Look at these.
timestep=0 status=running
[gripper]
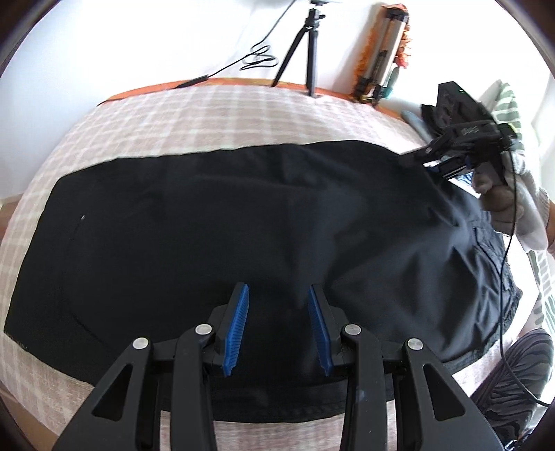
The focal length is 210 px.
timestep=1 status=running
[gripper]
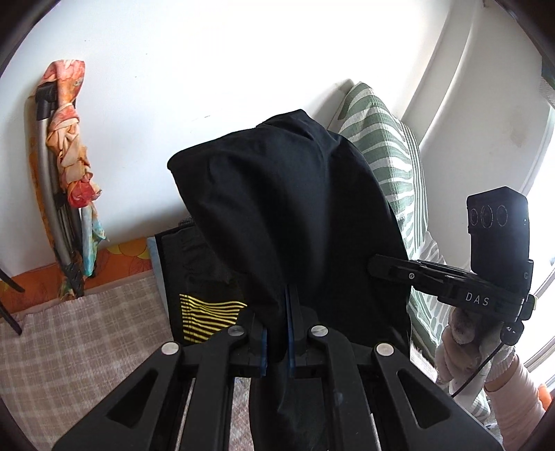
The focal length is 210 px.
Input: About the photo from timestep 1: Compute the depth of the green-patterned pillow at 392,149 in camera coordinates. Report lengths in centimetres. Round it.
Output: Roughly 42 cm.
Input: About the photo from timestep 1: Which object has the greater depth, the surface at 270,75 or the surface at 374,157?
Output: The surface at 374,157.
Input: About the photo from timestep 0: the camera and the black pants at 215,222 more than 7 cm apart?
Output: Yes.
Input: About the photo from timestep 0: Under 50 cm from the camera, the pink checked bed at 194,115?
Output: Yes.
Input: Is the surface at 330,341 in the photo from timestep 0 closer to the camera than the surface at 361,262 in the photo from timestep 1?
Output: Yes.
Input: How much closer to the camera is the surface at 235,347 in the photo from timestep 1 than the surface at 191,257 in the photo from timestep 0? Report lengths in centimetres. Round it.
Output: 7 cm.
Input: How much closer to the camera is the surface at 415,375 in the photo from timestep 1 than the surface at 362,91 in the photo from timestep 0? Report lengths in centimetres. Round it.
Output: 35 cm.
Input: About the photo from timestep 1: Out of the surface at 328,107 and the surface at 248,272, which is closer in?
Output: The surface at 248,272.
